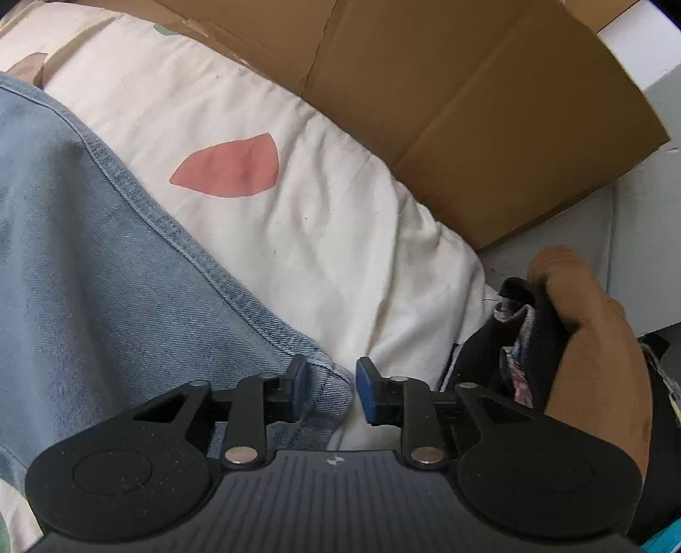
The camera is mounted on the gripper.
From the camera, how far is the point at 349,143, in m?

0.229 m

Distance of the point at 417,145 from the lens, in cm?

24.2 cm

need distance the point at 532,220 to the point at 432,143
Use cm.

10.6 cm

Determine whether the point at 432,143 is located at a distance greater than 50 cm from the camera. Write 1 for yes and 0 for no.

0

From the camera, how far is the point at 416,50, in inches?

7.0 in

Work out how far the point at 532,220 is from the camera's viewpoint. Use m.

0.227 m

